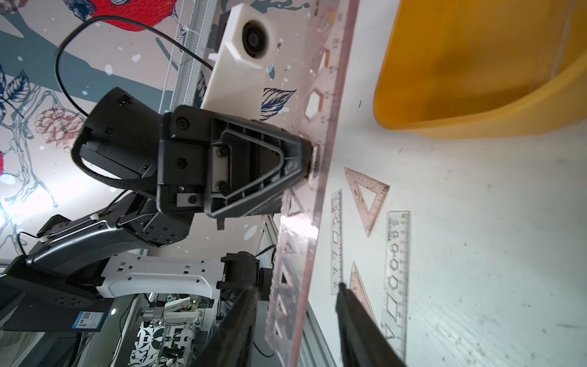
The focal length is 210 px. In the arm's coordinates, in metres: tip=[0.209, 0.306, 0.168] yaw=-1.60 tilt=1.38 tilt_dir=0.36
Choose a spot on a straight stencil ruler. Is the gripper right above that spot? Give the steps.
Straight stencil ruler: at (396, 273)
Going straight down, the gripper lands at: (486, 323)
Offset right in the image: about -0.062 m
Offset up in the image: about 0.049 m
Image right, in the arm's axes = (cos(yaw), sin(yaw)) = (cos(-1.60), sin(-1.60)) = (-0.029, -1.000)
Image up, in the arm's axes = (-sin(yaw), cos(yaw)) = (1.000, -0.029)
Move = offset right * image right + offset up * image up = -0.062 * (-0.029, -1.000) + 0.049 * (1.000, -0.029) = (0.051, 0.061) m
Goal = tip + move = (0.209, 0.306) + (0.051, 0.061) = (0.260, 0.367) m
Length of the move = sqrt(0.051^2 + 0.061^2) = 0.080 m
Lined up (within 0.02 m)? 0.080 >= 0.02, so no
